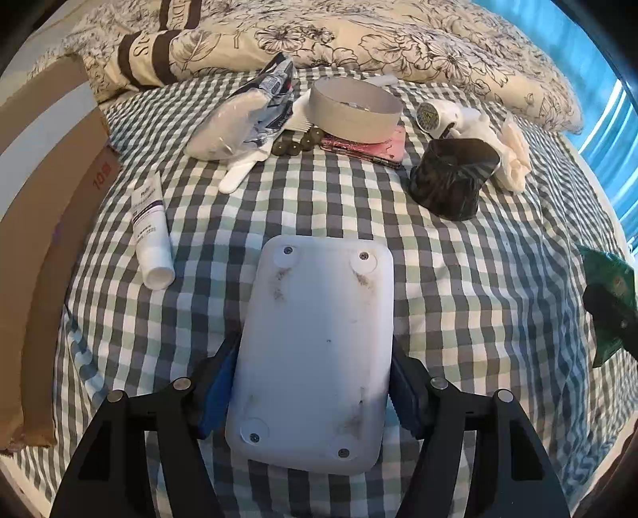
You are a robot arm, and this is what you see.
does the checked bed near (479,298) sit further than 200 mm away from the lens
No
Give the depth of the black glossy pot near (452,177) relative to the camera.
125 mm
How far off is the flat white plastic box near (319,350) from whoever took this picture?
91 mm
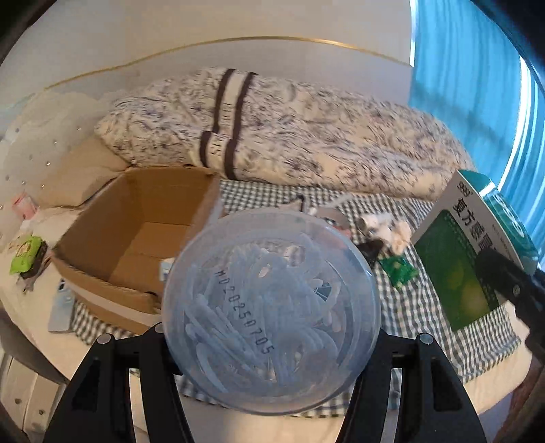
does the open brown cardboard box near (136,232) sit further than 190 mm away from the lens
Yes
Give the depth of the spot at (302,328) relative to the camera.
67 mm
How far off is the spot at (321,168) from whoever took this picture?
567 mm
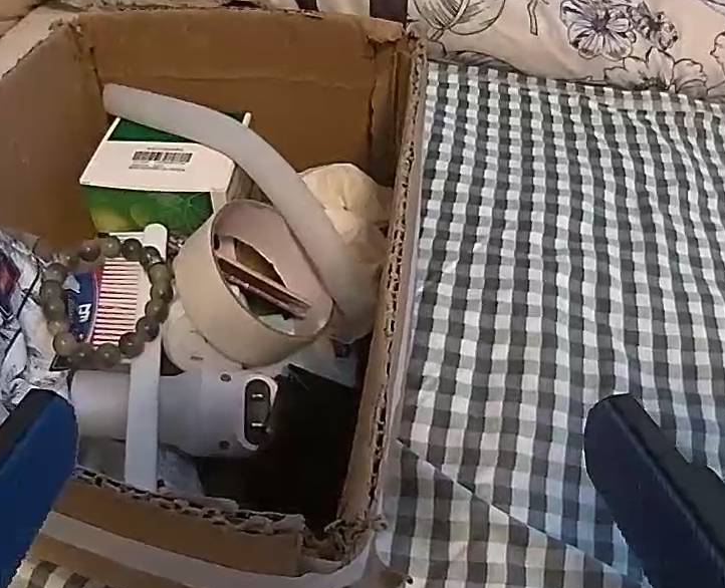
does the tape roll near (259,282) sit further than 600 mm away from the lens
No
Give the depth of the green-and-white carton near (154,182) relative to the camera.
323 mm
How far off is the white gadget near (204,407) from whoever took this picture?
269 mm
